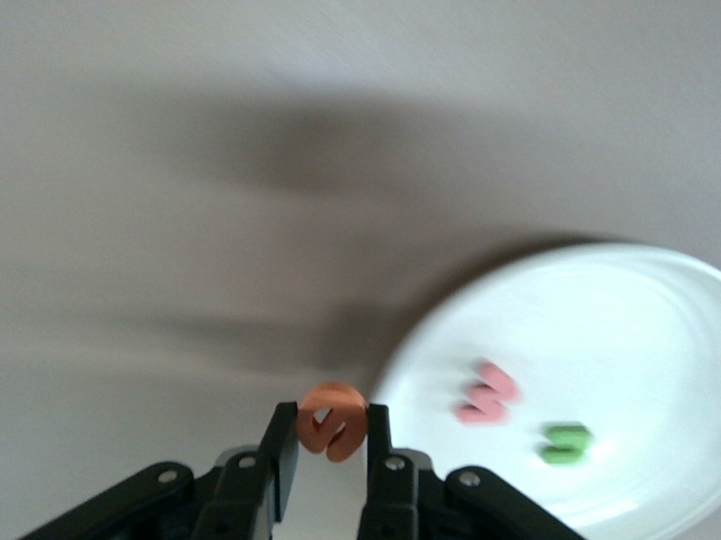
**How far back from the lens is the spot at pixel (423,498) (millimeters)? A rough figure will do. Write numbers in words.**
one hundred eight millimetres

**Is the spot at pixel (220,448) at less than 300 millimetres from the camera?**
yes

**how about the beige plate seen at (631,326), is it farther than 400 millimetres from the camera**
no

